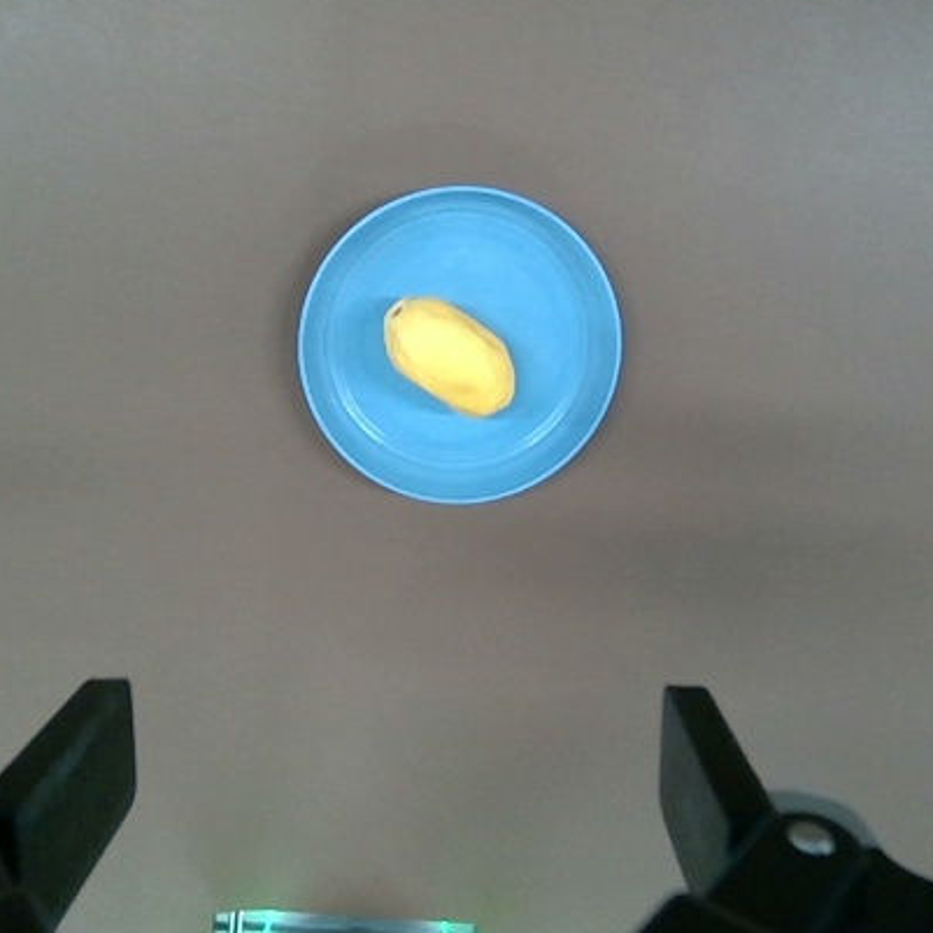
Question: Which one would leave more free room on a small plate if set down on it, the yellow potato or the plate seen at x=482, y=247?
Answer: the yellow potato

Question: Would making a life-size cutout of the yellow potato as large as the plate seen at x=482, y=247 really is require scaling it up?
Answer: yes

